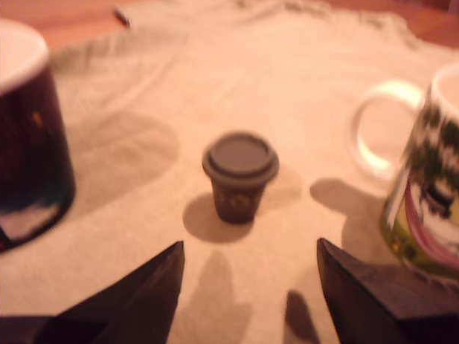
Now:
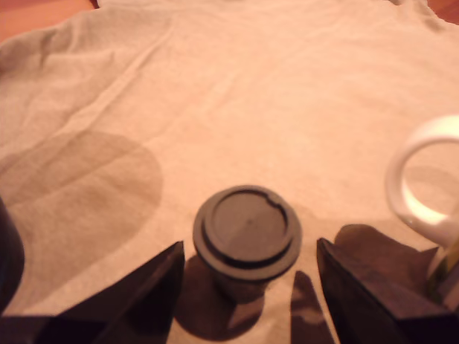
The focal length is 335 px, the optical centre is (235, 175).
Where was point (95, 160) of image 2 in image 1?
[128, 130]
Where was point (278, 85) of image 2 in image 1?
[274, 85]
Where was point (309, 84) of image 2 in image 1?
[300, 85]
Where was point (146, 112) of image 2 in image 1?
[167, 100]
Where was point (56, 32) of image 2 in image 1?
[96, 42]
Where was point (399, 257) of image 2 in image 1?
[361, 200]
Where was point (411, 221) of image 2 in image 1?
[365, 168]
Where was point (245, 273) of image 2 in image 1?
[237, 179]
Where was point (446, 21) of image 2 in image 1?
[424, 42]
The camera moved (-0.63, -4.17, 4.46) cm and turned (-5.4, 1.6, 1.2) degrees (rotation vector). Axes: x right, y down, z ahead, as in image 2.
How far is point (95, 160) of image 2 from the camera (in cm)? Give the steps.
In image 1: (128, 130)
Lens distortion: small
Without the rotation = (128, 130) rotated by (5.4, -1.6, -1.2) degrees = (114, 99)
Parallax in y = 99 - 160 = -61 px
Pixels from centre = 99 - 175 = -76 px
Depth = (focal length * move down - pixels from centre * move ahead) / parallax = (335 * (-4.17) - (-76) * 4.46) / (-61) = (-1396.95 - (-338.96)) / (-61) = -1057.99 / (-61) = 17.3 cm
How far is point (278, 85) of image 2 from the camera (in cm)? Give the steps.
In image 1: (274, 85)
Lens distortion: small
Without the rotation = (274, 85) rotated by (5.4, -1.6, -1.2) degrees = (263, 50)
Parallax in y = 50 - 85 = -35 px
Pixels from centre = 50 - 175 = -125 px
Depth = (focal length * move down - pixels from centre * move ahead) / parallax = (335 * (-4.17) - (-125) * 4.46) / (-35) = (-1396.95 - (-557.5)) / (-35) = -839.45 / (-35) = 24.0 cm
